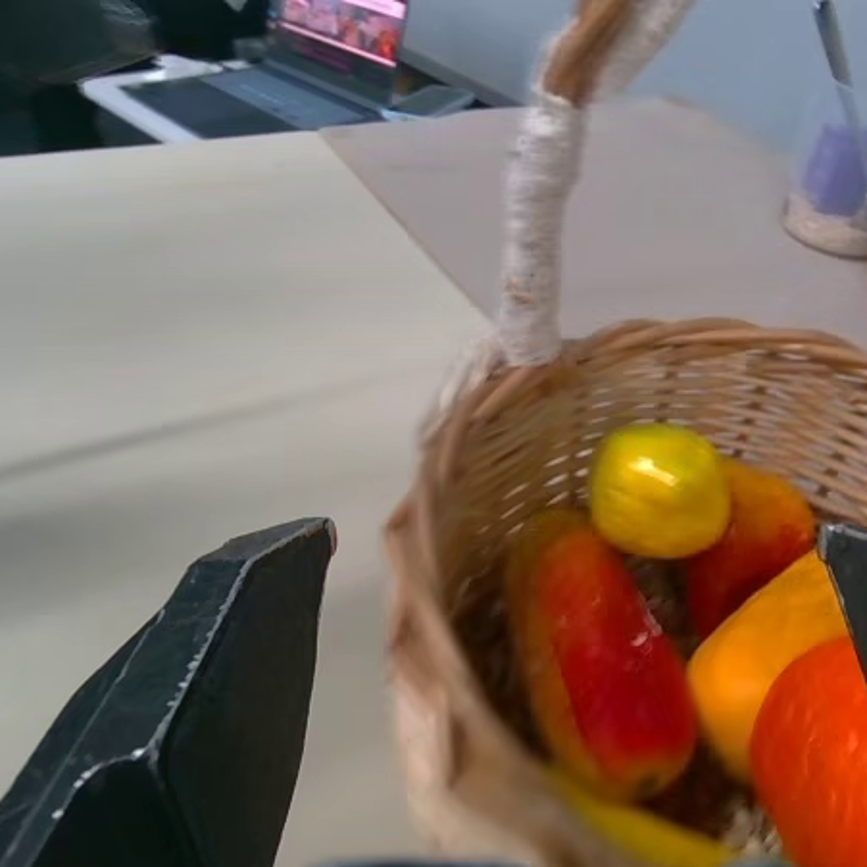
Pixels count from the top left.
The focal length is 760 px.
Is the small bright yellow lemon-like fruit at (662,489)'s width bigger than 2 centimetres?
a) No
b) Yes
b)
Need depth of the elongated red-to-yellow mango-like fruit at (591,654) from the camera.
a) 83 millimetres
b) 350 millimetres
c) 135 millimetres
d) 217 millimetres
d)
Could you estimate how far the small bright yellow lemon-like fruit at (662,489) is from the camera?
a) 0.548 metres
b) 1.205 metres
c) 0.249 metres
c)
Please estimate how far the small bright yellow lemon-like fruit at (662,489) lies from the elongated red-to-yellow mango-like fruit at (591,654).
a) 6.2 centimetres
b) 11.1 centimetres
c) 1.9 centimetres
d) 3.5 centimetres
a)
